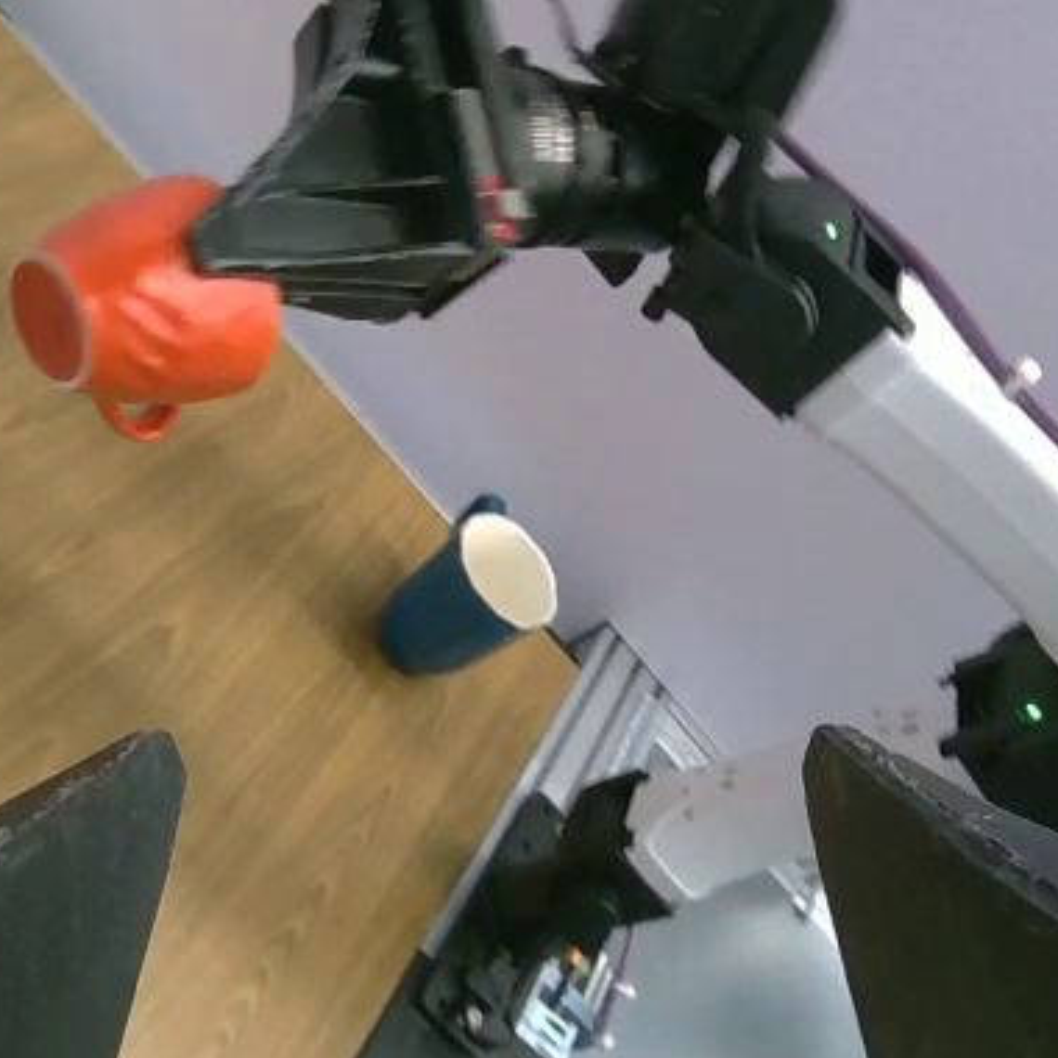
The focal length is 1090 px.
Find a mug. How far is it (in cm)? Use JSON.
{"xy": [483, 591], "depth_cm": 69.3}
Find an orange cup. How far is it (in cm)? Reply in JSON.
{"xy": [118, 316], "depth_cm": 28.8}
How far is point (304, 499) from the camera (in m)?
0.79
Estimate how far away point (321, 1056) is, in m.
0.60
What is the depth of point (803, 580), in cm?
86.5
